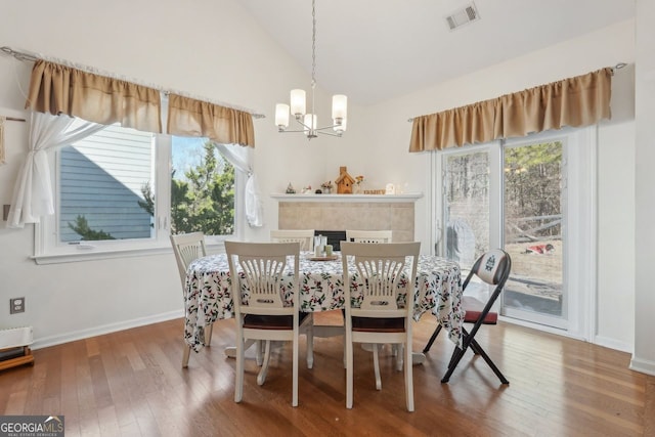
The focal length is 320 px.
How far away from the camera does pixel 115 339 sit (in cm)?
285

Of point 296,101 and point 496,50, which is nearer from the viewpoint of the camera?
point 296,101

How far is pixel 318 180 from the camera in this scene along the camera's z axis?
4.74 metres

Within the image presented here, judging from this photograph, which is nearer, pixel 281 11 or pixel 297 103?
pixel 297 103

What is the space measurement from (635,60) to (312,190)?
347cm

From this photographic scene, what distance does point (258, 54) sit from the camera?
4082 millimetres

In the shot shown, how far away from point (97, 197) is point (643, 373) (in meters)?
4.61

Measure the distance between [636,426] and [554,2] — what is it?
3.10 m

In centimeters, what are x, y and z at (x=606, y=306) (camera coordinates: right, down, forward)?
(239, 75, 276)

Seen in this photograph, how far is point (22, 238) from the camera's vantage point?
2588mm

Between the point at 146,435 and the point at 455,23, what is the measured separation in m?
4.05

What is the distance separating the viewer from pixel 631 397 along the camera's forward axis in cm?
195

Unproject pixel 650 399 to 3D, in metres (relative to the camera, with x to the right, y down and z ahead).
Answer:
(1.93, 1.08, 1.93)

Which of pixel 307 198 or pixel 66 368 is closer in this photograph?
pixel 66 368

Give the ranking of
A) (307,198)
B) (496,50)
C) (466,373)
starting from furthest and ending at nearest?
(307,198) > (496,50) > (466,373)

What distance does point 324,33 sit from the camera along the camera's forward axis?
12.6 feet

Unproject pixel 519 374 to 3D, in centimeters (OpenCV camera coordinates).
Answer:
(135, 109, 226)

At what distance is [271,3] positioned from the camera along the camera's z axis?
370 cm

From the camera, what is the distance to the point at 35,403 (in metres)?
1.85

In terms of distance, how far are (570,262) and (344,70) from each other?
340cm

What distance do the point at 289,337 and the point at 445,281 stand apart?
1.02m

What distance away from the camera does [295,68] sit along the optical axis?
4.48 meters

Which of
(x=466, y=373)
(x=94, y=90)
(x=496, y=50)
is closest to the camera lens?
(x=466, y=373)
